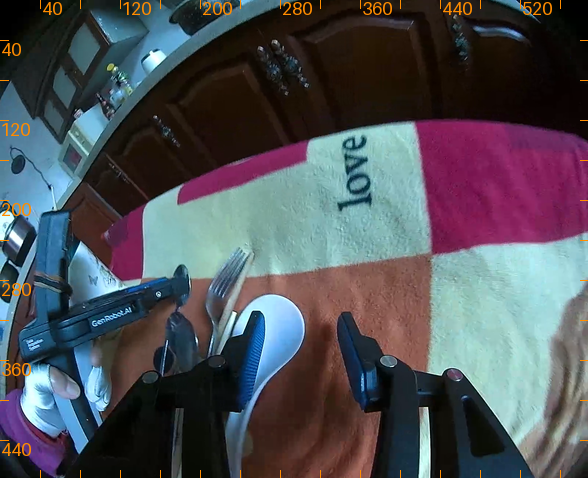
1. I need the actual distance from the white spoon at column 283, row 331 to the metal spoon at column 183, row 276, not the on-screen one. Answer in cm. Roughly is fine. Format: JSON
{"value_cm": 13}
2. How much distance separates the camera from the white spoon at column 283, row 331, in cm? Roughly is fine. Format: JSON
{"value_cm": 14}
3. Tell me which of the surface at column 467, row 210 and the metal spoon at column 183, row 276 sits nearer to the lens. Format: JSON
{"value": "surface at column 467, row 210"}
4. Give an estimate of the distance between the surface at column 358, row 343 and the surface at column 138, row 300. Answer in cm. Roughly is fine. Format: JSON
{"value_cm": 15}
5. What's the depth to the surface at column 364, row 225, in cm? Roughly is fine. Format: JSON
{"value_cm": 15}
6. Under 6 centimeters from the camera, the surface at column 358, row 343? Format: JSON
{"value": false}
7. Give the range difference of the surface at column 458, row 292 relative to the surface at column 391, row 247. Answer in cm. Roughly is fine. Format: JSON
{"value_cm": -3}
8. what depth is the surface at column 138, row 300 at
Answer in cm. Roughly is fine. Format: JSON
{"value_cm": 14}
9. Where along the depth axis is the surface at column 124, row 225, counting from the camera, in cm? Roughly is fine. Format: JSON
{"value_cm": 31}
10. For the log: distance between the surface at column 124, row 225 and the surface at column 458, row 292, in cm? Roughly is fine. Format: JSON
{"value_cm": 45}
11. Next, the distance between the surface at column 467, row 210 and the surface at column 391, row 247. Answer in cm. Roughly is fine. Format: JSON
{"value_cm": 6}
